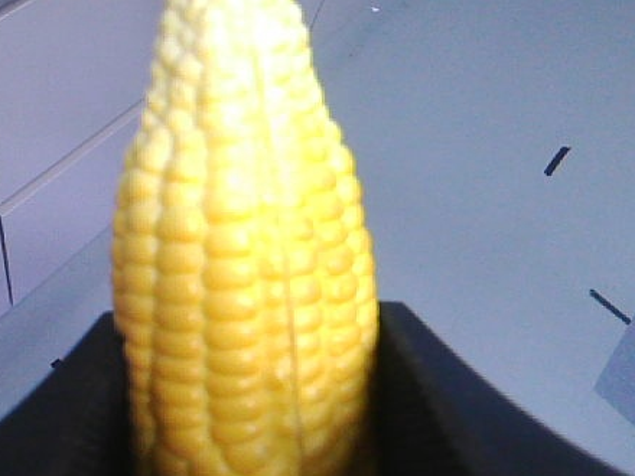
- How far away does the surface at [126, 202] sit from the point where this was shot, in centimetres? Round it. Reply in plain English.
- The surface at [126, 202] has a depth from the camera of 10 cm.
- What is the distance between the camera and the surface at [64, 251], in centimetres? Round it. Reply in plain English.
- The depth of the surface at [64, 251] is 110 cm.
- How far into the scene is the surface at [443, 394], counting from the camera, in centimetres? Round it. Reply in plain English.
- The camera is separated from the surface at [443, 394] by 9 cm.
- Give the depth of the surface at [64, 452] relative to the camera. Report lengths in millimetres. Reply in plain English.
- The distance from the camera to the surface at [64, 452] is 78 mm.
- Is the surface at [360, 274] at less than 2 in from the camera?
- Nope.
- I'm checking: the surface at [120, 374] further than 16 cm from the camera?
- Nope.
